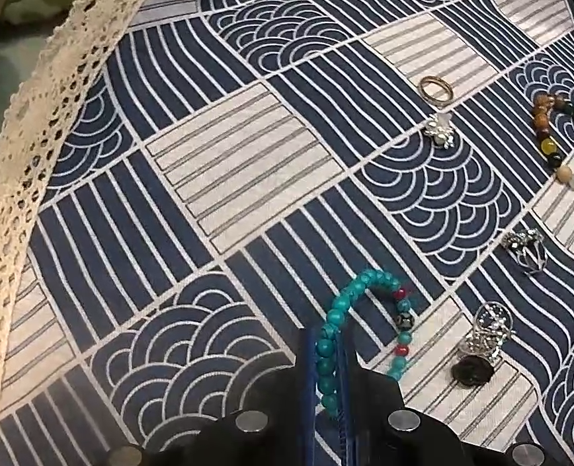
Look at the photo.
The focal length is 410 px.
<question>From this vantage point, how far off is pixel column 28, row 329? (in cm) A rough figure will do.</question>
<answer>Depth: 15 centimetres.</answer>
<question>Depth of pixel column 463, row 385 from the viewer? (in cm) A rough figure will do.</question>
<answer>That's 16 centimetres.</answer>
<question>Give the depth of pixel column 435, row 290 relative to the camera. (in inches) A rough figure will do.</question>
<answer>Roughly 7 inches from the viewpoint.</answer>
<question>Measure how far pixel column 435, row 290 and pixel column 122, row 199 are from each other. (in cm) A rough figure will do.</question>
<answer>Straight line: 15 centimetres.</answer>
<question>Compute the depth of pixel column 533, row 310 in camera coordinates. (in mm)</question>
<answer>Maybe 174 millimetres.</answer>
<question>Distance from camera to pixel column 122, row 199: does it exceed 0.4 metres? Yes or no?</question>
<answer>no</answer>
